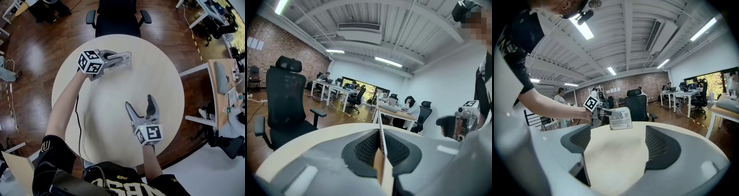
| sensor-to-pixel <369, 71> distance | 12.8 ft. |
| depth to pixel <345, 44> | 9.1 ft. |
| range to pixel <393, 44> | 6.2 ft. |
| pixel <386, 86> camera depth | 12.8 ft. |
